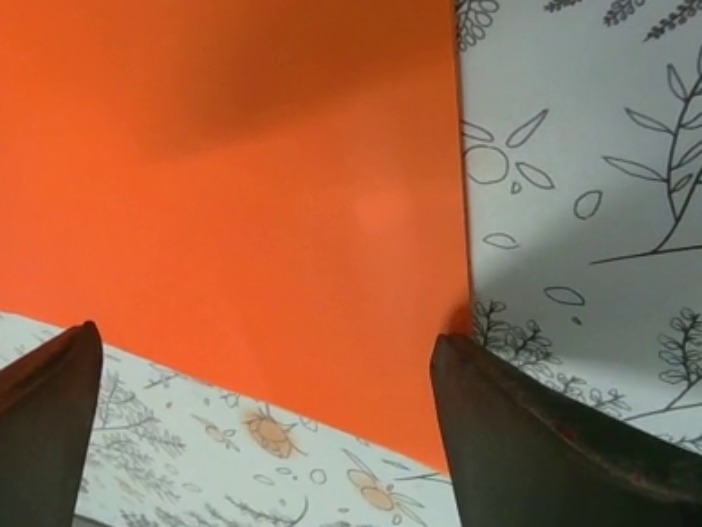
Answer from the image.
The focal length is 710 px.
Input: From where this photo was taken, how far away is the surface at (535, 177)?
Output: ~0.121 m.
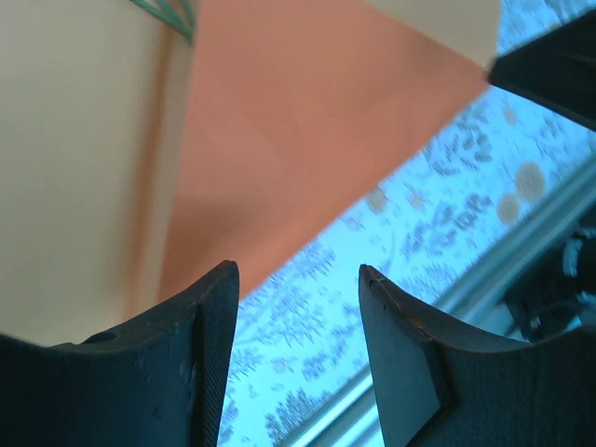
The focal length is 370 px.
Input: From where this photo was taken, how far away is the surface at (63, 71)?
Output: ~0.219 m.
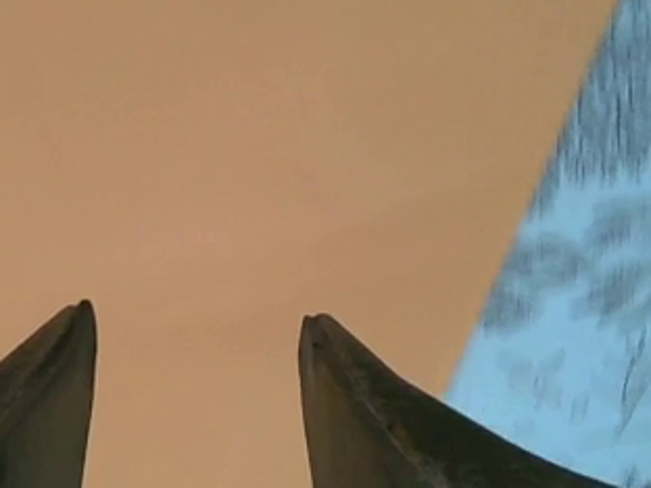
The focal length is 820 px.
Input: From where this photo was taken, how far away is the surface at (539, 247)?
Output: ~0.249 m.
